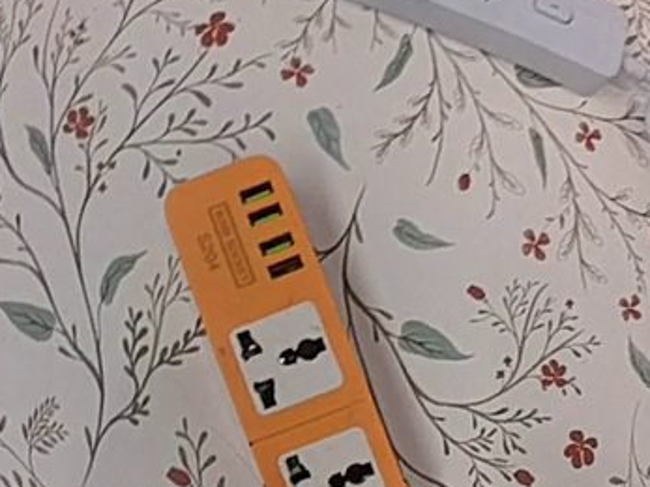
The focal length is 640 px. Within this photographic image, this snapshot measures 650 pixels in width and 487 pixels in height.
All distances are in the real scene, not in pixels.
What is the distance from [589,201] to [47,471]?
0.895 ft

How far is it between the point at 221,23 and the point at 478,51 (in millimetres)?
123

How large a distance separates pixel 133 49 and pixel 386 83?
0.121m

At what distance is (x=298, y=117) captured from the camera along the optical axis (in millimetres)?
285

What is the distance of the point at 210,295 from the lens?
236 millimetres

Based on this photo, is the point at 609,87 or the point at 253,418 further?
the point at 609,87

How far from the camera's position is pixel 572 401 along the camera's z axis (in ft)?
0.854

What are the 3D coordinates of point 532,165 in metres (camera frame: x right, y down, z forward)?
(0.095, -0.037, 0.283)

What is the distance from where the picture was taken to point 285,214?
0.244 meters

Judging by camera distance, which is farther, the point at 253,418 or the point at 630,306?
the point at 630,306

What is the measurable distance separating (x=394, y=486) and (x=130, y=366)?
12.1 centimetres

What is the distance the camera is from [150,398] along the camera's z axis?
0.256 metres

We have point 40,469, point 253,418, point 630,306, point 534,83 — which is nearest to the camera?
point 253,418

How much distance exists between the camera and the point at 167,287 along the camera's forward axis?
26.6 cm

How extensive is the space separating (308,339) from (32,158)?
158 mm

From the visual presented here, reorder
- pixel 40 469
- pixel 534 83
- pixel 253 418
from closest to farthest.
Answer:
pixel 253 418, pixel 40 469, pixel 534 83

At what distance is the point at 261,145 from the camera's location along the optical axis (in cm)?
28.1

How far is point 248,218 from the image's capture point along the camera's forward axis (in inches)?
9.54

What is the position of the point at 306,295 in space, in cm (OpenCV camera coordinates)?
(-0.7, 1.9, 23.6)

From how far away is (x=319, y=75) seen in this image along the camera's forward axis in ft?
0.949

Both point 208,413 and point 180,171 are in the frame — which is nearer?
point 208,413

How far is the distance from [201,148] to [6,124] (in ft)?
0.329

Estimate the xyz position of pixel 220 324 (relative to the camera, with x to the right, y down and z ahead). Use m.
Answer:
(-0.039, 0.030, 0.233)
